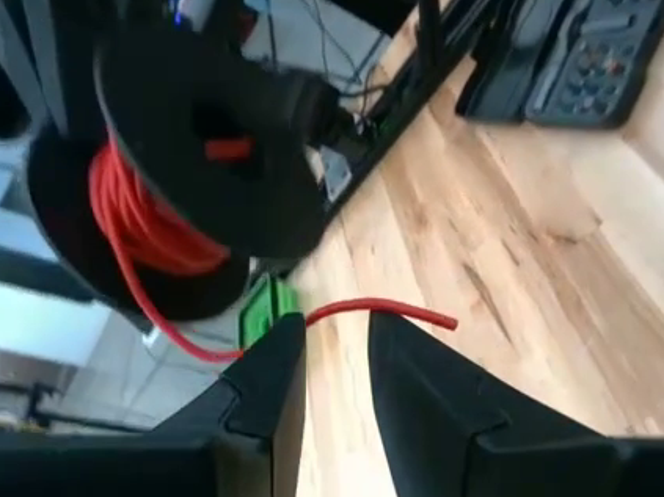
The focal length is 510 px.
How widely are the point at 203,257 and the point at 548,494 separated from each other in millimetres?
92

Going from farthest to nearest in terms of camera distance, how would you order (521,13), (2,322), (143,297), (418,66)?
1. (2,322)
2. (418,66)
3. (521,13)
4. (143,297)

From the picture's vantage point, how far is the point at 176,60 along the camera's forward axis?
0.429ft

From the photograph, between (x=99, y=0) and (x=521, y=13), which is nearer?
(x=99, y=0)

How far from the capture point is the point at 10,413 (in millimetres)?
2518

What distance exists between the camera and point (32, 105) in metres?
0.134

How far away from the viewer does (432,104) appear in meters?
0.629

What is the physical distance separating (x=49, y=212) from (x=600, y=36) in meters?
0.435

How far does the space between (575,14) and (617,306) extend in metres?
0.243

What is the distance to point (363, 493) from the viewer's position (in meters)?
0.510

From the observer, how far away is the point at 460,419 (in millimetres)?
64

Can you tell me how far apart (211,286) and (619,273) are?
1.057 feet

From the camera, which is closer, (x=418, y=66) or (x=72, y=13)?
(x=72, y=13)

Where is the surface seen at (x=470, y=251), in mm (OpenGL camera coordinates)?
(129, -3, -491)

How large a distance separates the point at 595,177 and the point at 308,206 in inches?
13.37

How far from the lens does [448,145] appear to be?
1.883 feet

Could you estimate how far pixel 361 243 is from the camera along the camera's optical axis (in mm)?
669

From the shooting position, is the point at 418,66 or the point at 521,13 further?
the point at 418,66

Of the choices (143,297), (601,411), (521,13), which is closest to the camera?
(143,297)

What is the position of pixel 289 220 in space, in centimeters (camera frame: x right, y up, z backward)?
(-1.1, 0.7, -12.4)

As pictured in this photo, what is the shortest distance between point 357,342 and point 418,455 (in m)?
0.532

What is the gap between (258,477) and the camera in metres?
0.044

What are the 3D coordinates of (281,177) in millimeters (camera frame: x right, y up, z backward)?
(-13, 18, -130)
